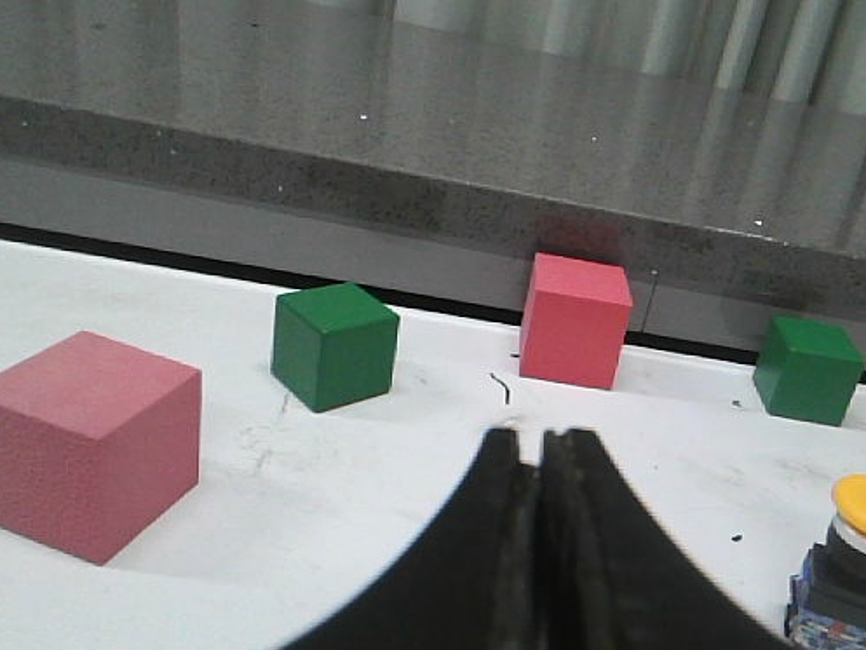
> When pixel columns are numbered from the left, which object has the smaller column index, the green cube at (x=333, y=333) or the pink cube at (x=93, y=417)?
the pink cube
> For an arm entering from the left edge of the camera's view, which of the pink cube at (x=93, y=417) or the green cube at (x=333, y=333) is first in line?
the pink cube
